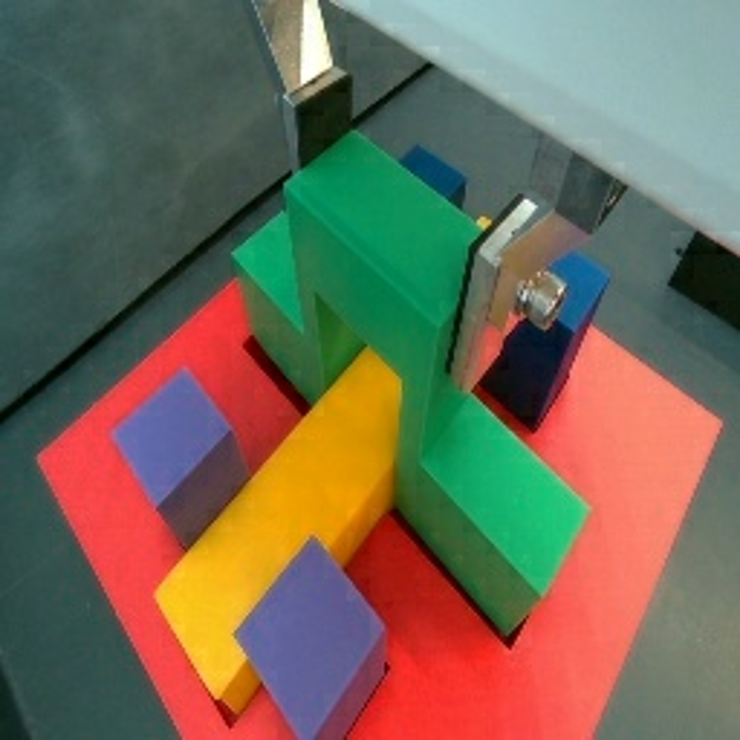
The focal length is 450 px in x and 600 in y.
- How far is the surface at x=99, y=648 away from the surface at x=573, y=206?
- 25.3 centimeters
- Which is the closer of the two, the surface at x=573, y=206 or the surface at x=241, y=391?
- the surface at x=573, y=206
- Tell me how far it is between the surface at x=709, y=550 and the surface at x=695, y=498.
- 2.2 centimeters
